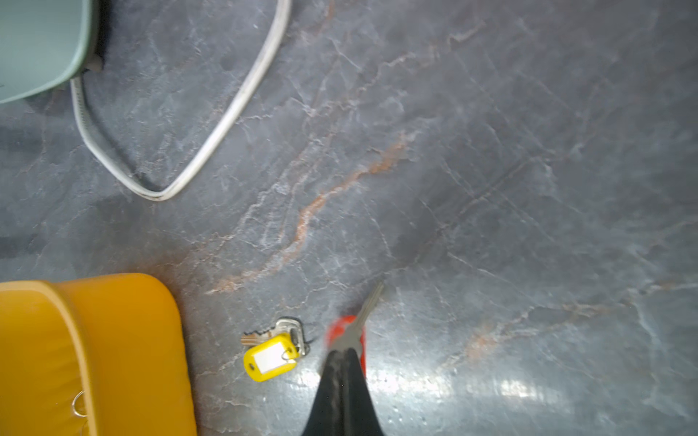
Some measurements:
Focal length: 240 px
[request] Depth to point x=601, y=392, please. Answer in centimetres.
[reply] 10.6
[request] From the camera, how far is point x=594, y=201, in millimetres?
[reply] 104
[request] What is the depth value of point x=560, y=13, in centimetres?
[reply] 10.5
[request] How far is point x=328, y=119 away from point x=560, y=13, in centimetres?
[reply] 11.3
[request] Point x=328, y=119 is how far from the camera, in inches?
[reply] 5.7
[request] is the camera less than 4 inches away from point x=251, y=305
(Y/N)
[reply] N
